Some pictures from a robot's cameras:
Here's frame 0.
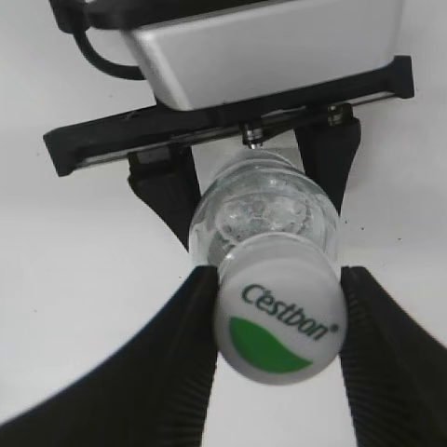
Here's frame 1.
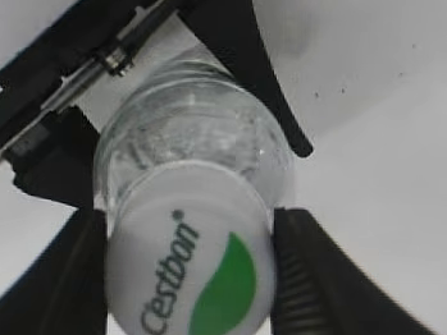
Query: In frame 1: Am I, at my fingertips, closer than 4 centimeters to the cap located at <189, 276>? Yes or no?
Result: Yes.
